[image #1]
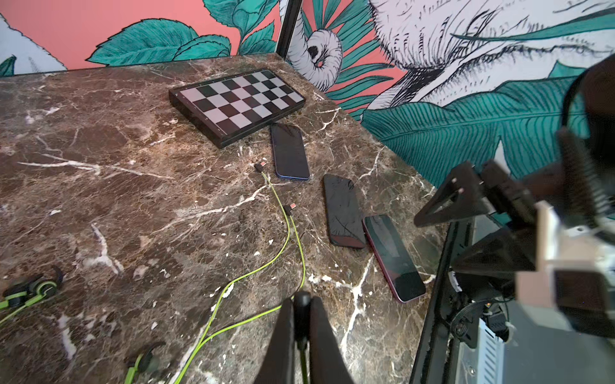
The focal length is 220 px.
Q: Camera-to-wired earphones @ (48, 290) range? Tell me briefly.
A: Somewhere near 206 millimeters.
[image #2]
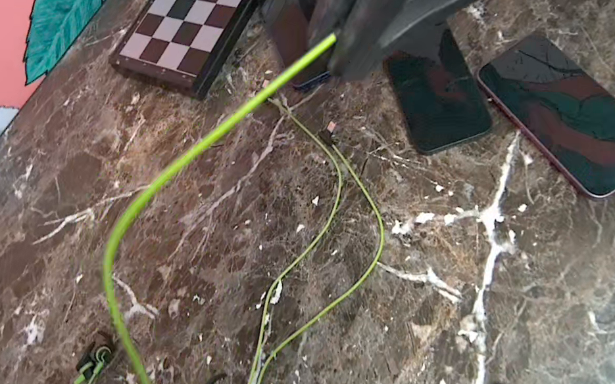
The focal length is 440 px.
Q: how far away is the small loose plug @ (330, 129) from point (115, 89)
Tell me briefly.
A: Around 303 millimeters, point to point.
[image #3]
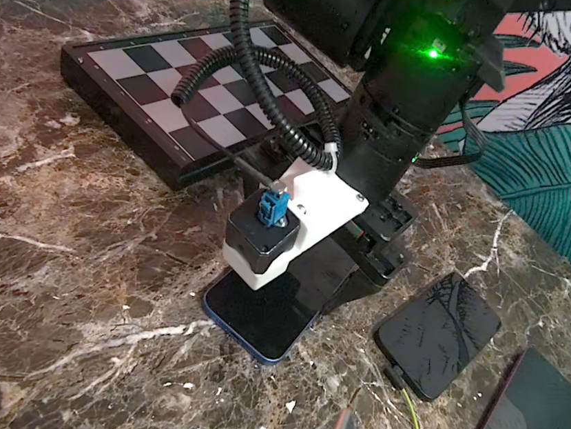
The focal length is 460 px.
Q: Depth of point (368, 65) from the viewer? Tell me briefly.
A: Depth: 282 millimeters.
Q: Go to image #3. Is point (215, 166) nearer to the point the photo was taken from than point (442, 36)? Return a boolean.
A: false
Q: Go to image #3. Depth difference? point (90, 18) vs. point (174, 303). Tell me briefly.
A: 185 millimeters, approximately.
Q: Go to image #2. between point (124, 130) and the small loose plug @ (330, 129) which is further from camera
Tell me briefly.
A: Point (124, 130).
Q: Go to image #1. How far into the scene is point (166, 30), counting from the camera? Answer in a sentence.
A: Point (166, 30) sits about 489 millimeters away.
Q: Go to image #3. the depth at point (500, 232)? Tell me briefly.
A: Roughly 571 millimeters.
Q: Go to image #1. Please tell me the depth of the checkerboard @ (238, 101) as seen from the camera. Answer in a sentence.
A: The checkerboard @ (238, 101) sits about 457 millimeters away.
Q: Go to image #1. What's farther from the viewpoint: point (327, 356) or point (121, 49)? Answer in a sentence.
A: Point (121, 49) is further.
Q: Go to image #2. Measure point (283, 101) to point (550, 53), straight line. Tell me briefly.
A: About 261 millimeters, straight-line.
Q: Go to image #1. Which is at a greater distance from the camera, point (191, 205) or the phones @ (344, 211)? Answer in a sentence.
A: It would be the phones @ (344, 211).
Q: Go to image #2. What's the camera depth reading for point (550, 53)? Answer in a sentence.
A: The depth is 400 millimeters.
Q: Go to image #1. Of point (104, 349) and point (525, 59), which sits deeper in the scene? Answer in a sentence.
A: Point (525, 59) is further.
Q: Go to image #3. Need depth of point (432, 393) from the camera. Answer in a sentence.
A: I'd estimate 352 millimeters.
